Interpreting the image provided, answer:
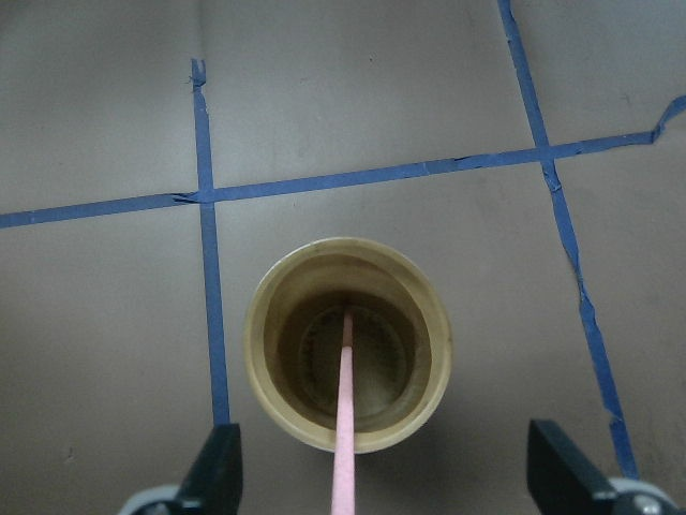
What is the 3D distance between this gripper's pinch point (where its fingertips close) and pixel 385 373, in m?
0.143

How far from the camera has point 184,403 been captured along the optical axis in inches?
12.30

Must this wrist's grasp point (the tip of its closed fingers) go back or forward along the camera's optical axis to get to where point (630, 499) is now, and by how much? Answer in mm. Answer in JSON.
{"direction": "back", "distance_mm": 56}

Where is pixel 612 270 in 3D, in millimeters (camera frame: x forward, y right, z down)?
(326, 175, 9)

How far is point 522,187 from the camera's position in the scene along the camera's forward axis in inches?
13.51

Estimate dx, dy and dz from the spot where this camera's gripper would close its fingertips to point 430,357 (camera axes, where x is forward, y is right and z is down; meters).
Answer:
(0.045, 0.023, -0.017)

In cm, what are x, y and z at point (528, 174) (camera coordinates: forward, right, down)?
(34.6, 12.7, -5.8)

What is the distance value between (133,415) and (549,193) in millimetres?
309

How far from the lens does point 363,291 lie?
0.270 metres

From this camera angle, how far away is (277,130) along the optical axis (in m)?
0.360

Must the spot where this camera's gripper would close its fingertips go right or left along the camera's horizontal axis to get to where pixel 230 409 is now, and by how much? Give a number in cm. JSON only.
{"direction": "left", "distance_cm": 8.3}

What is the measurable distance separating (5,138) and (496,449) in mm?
401

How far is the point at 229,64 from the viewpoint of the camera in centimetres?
37.5

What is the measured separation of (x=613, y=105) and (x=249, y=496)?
0.360 metres

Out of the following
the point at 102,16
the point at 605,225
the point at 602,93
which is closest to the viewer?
the point at 605,225

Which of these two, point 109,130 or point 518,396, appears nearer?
point 518,396

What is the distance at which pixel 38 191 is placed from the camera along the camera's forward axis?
0.352 m

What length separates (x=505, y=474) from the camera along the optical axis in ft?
0.973

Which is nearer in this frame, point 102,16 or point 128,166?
point 128,166

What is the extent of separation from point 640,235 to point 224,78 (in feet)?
1.027

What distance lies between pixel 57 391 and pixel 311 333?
0.548ft

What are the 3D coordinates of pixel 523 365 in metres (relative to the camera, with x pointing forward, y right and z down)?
(0.312, 0.112, 0.067)

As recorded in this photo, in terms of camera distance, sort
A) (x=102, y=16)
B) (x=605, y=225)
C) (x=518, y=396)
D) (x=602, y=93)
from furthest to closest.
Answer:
(x=102, y=16), (x=602, y=93), (x=605, y=225), (x=518, y=396)

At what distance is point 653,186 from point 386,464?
25.7 cm

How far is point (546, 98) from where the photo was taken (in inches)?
14.19

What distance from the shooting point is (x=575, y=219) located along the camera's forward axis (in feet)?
1.103

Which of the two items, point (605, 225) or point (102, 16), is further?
point (102, 16)
